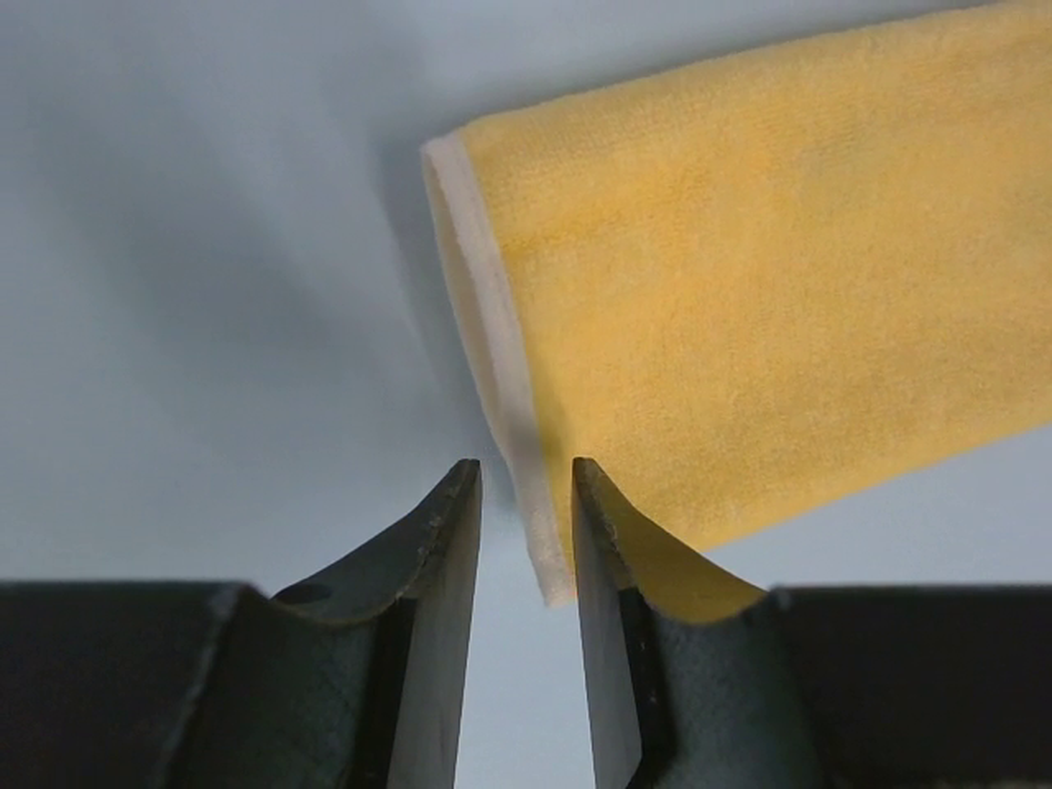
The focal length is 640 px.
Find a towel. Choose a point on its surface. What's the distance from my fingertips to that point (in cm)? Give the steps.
Where the fingertips would meet: at (521, 464), depth ≈ 14.9 cm
Towel: at (750, 278), depth ≈ 15.4 cm
Ahead = object depth - fingertip depth = 15.4 - 14.9 = 0.5 cm
Right of the fingertips ≈ 5.5 cm
Down from the fingertips ≈ -4.4 cm
Straight-line distance = sqrt(ahead^2 + right^2 + down^2) = sqrt(0.5^2 + 5.5^2 + (-4.4)^2) = 7.1 cm
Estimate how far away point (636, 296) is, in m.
0.148
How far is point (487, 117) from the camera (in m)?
0.135
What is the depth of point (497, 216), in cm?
13.2
